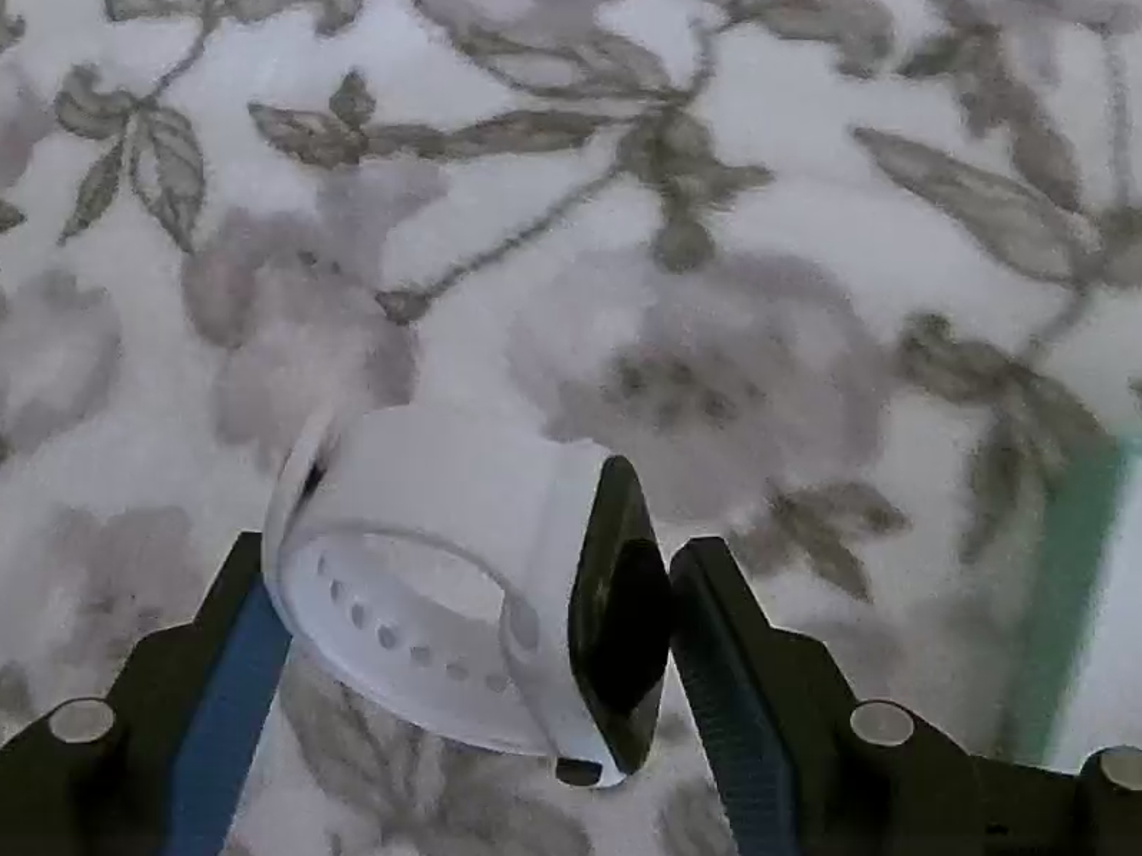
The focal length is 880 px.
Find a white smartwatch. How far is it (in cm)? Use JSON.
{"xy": [563, 673], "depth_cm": 8.4}
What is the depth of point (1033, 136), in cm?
17.0
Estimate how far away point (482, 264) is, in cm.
17.9
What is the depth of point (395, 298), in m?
0.179
